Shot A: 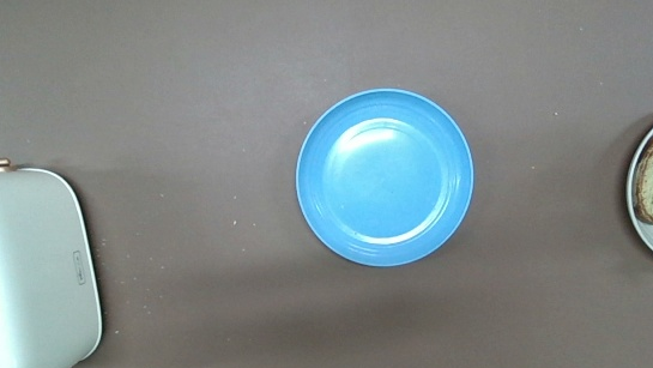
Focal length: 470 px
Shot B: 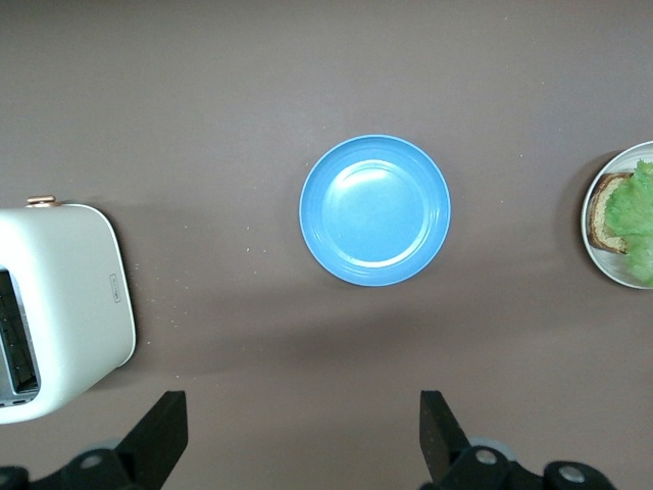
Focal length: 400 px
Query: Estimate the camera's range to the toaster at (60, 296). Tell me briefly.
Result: The camera is 16.2 in from the toaster at (60, 296).
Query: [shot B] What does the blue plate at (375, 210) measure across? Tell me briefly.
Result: Close to 7.9 in.
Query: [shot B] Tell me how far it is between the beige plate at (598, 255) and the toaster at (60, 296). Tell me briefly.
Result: Roughly 26.1 in in a straight line.
